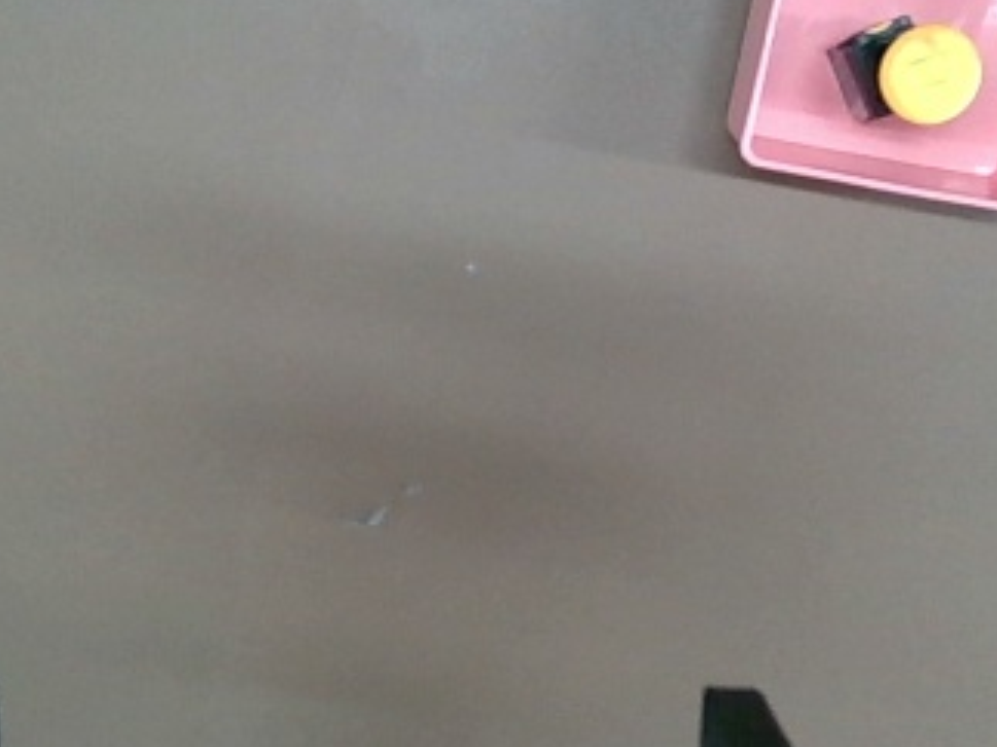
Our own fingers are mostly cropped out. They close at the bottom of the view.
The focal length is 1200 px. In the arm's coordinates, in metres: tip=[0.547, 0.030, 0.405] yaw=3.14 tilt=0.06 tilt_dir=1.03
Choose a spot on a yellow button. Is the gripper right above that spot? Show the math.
Yellow button: pixel (930, 69)
Where the gripper would land: (435, 263)
Gap right in the image ≈ 0.198 m
Gap up in the image ≈ 0.087 m
Image right, in the arm's axes = (cos(yaw), sin(yaw)) = (cos(3.14), sin(3.14)) = (-1.000, 0.002)
Image up, in the arm's axes = (-sin(yaw), cos(yaw)) = (-0.002, -1.000)
Move = gap right × image right + gap up × image up = 0.198 × (-1.000, 0.002) + 0.087 × (-0.002, -1.000) = (-0.198, -0.087) m
New position = tip + move = (0.547, 0.030) + (-0.198, -0.087) = (0.349, -0.057) m
Distance to move = √((-0.198)² + (-0.087)²) = 0.216 m
Lined up (within 0.02 m)? 0.216 ≥ 0.02, so no
